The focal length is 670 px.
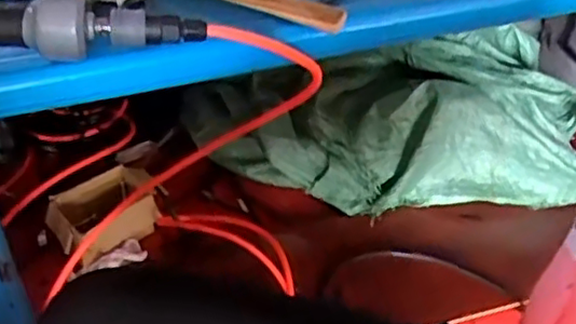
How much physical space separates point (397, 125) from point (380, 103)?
46 mm

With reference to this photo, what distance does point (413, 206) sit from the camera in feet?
3.60

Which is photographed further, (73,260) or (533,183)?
(533,183)

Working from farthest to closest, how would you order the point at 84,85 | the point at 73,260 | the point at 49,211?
the point at 49,211 → the point at 73,260 → the point at 84,85

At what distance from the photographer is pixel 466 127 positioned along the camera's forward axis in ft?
3.55

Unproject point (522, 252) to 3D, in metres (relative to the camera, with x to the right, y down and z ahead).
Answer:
(0.360, 0.139, 1.068)

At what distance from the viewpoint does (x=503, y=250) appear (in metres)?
1.07

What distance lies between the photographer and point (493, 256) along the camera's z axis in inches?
41.90

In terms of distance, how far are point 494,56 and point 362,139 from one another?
260 mm

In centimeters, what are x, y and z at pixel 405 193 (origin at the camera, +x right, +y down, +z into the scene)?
(18.5, 5.1, 109.0)

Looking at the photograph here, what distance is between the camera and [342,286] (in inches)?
39.70

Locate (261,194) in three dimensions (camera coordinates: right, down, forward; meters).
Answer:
(-0.044, 0.054, 1.111)

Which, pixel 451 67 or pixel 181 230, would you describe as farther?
pixel 451 67

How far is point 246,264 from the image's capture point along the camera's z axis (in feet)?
3.25

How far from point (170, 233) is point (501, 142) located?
21.30 inches

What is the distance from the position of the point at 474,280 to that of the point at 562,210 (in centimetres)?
21.6

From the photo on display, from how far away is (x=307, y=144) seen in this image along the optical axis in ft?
3.53

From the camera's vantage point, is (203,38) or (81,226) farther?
(81,226)

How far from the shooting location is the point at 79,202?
98.8 centimetres

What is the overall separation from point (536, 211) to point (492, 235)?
8.9cm

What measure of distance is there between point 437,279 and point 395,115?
266 millimetres

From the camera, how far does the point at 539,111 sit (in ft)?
3.65

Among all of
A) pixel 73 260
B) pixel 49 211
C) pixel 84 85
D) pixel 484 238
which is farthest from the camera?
pixel 484 238
